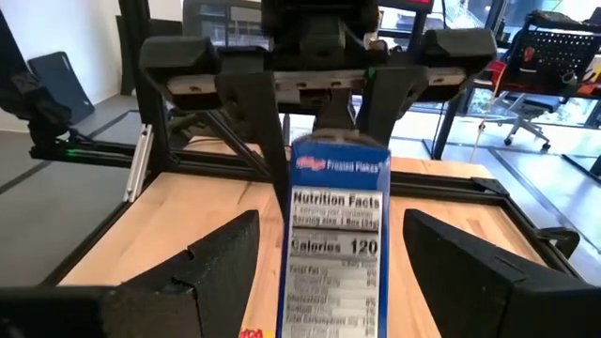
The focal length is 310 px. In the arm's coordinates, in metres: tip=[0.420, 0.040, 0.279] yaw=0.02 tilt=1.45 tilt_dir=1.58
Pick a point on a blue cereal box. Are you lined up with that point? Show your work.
Blue cereal box: at (332, 306)
Where the gripper would land, going straight down: (330, 252)
Gap right in the picture: about 0.003 m
Gap up in the picture: about -0.010 m
Picture right, in the arm's axes = (cos(yaw), sin(yaw)) = (cos(0.02), sin(0.02)) = (1.000, 0.020)
Picture up, in the arm's axes = (-sin(yaw), cos(yaw)) = (-0.020, 1.000)
Move = gap right * picture right + gap up * picture up = 0.003 * (1.000, 0.020) + (-0.010) * (-0.020, 1.000) = (0.003, -0.010) m
Goal = tip + move = (0.420, 0.040) + (0.003, -0.010) = (0.423, 0.030) m
Length of the move = sqrt(0.003^2 + (-0.010)^2) = 0.010 m
Lined up (within 0.02 m)? 0.010 < 0.02, so yes
